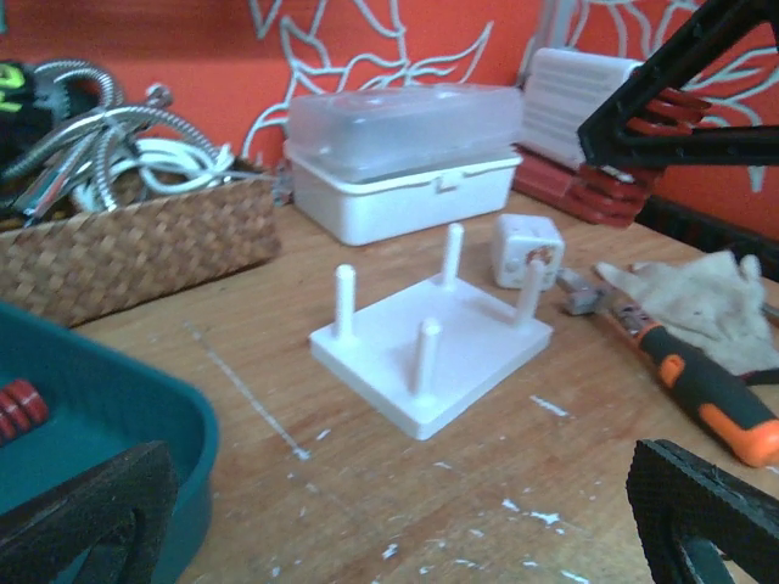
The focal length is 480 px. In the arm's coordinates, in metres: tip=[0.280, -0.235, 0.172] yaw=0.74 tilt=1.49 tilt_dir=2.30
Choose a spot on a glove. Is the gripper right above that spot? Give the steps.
Glove: at (700, 293)
Going straight down, the gripper lands: below the picture
Error right in the picture ≈ 0.287 m
Error up in the picture ≈ 0.315 m
Picture right, in the arm's axes = (cos(yaw), sin(yaw)) = (cos(0.74), sin(0.74)) = (0.738, 0.674)
Picture up, in the arm's axes = (-sin(yaw), cos(yaw)) = (-0.674, 0.738)
Move = error right * picture right + error up * picture up = 0.287 * (0.738, 0.674) + 0.315 * (-0.674, 0.738) = (-0.001, 0.426) m
Target = tip + move = (0.280, -0.235) + (-0.001, 0.426) = (0.279, 0.191) m
Length of the move = sqrt((-0.001)^2 + 0.426^2) = 0.426 m
Lined up (within 0.02 m)? 0.426 >= 0.02, so no
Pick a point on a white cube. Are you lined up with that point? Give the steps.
White cube: at (526, 247)
Going straight down, the gripper lands: below the picture
Error right in the picture ≈ 0.123 m
Error up in the picture ≈ 0.336 m
Picture right, in the arm's axes = (cos(yaw), sin(yaw)) = (cos(0.74), sin(0.74)) = (0.738, 0.674)
Picture up, in the arm's axes = (-sin(yaw), cos(yaw)) = (-0.674, 0.738)
Move = error right * picture right + error up * picture up = 0.123 * (0.738, 0.674) + 0.336 * (-0.674, 0.738) = (-0.136, 0.331) m
Target = tip + move = (0.280, -0.235) + (-0.136, 0.331) = (0.144, 0.096) m
Length of the move = sqrt((-0.136)^2 + 0.331^2) = 0.358 m
Lined up (within 0.02 m)? 0.358 >= 0.02, so no
